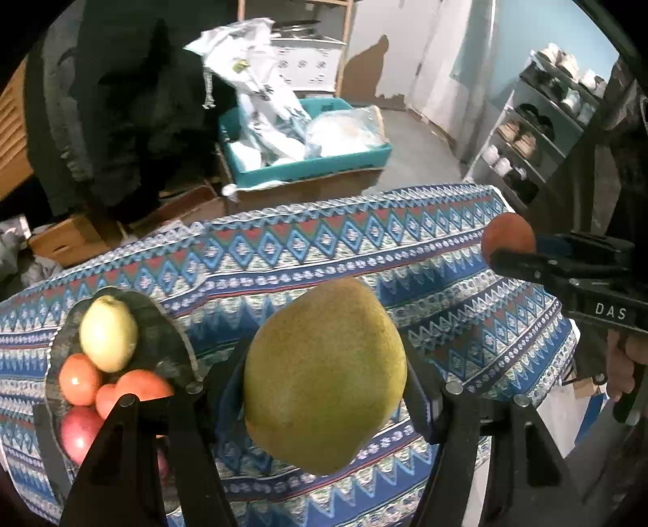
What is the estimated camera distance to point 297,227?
0.310 metres

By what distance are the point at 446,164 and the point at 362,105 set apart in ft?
2.410

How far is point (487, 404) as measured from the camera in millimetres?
63

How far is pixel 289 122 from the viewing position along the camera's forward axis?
42.9 centimetres

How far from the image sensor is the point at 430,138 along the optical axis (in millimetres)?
1344

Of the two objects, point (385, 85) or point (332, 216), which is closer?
point (332, 216)

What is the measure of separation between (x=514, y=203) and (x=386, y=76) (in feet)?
3.848

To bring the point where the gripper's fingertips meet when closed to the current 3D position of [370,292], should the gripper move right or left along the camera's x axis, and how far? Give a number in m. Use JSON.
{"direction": "right", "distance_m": 0.020}

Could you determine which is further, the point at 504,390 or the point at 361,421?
the point at 504,390

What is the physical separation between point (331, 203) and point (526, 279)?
0.850 ft

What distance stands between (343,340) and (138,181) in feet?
1.774

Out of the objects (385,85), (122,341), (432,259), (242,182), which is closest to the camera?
(122,341)

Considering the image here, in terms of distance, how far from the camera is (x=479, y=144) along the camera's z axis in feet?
3.610

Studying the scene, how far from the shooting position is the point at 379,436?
20.7 centimetres

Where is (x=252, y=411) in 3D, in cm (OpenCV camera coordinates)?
(-2.5, 4.9, 7.6)

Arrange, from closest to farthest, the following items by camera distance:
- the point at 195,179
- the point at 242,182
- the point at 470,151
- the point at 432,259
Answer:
1. the point at 432,259
2. the point at 242,182
3. the point at 195,179
4. the point at 470,151

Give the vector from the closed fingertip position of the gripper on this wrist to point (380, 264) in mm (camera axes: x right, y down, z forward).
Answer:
(77, -46, 191)

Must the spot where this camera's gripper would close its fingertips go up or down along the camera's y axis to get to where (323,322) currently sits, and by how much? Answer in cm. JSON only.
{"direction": "up", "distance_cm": 1.8}

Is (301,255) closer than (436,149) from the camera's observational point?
Yes

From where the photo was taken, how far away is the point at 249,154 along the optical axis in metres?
0.460

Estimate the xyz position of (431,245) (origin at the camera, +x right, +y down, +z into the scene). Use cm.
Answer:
(16.8, -4.3, 35.5)

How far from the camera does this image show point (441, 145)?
4.348 ft

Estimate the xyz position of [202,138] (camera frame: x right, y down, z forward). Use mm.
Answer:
(-264, -296, 443)

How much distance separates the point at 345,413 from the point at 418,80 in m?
1.999

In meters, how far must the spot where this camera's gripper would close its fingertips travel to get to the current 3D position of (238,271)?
0.162

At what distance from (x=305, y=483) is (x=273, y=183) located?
0.444 meters

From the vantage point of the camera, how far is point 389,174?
1046 millimetres
